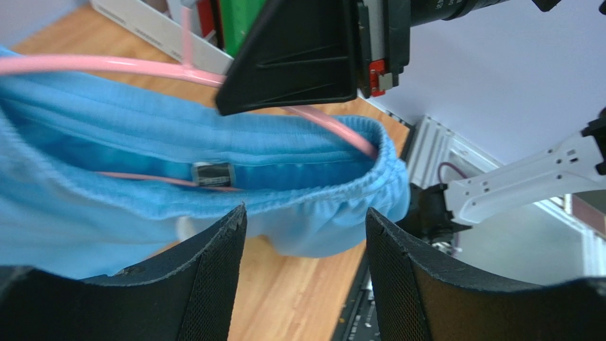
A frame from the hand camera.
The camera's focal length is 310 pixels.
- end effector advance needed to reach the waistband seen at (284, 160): 6.6 centimetres.
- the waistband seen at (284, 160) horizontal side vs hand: Left.
